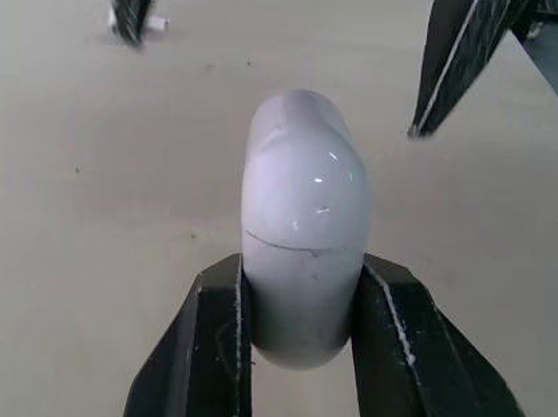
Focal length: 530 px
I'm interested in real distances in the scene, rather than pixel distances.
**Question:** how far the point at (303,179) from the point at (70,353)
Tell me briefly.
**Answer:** approx 8.6 centimeters

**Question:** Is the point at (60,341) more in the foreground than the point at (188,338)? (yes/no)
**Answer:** no

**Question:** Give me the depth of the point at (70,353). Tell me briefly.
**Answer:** Roughly 12.8 centimeters.

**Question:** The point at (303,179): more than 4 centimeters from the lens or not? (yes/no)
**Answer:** yes

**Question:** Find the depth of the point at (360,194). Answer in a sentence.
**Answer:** I'd estimate 7.9 centimeters.

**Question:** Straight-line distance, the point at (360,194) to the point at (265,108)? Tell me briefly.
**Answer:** Around 2.4 centimeters, point to point.

